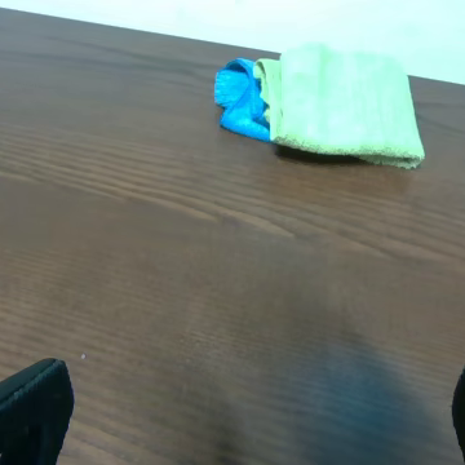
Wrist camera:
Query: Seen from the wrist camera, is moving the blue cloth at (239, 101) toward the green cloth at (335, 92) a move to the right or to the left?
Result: right
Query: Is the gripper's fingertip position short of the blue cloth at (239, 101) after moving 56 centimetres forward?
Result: no
